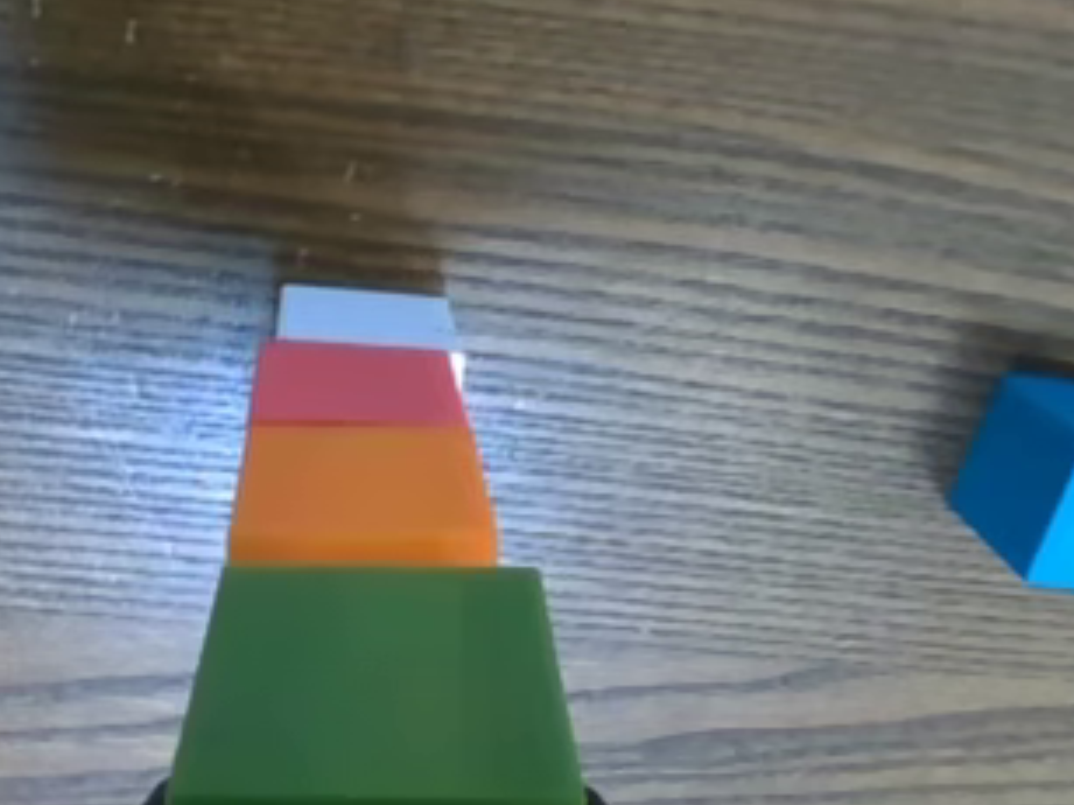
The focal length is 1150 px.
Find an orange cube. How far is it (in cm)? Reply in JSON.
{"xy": [355, 495], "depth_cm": 11.1}
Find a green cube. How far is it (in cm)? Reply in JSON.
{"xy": [379, 785], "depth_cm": 7.7}
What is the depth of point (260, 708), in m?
0.082
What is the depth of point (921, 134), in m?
0.172
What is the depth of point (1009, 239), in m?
0.180
